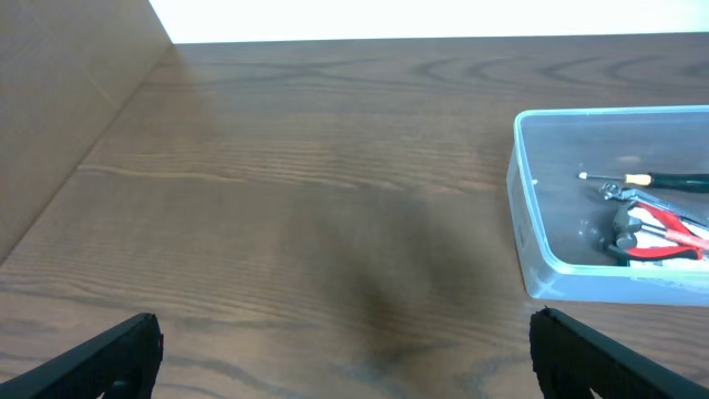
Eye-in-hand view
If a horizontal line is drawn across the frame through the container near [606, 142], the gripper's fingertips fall below it.
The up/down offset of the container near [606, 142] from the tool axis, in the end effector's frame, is 44 mm down.
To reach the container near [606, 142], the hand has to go right.
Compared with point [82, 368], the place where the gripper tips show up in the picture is higher.
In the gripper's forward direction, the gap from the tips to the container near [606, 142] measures 318 mm.
